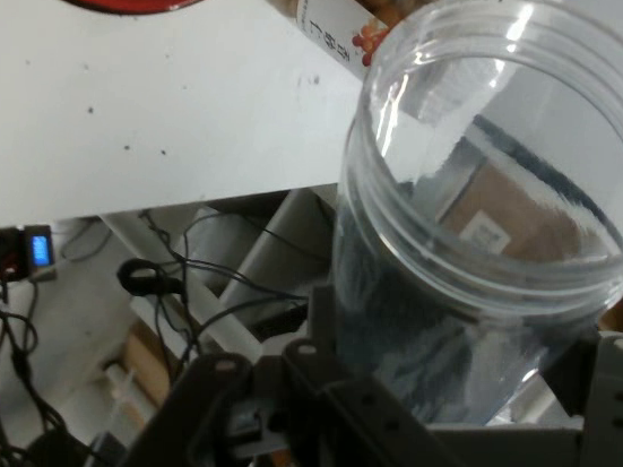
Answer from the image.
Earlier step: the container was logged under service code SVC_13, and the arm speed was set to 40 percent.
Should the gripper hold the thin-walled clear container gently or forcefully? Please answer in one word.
Gently
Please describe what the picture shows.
The picture shows an open, clear plastic container by dark gripper parts, with a white tabletop behind it and a tangle of dark cables below.
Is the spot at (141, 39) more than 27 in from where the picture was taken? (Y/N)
N.
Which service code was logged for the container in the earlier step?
Service code SVC_13
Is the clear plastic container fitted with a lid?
No, the container is open at the top.
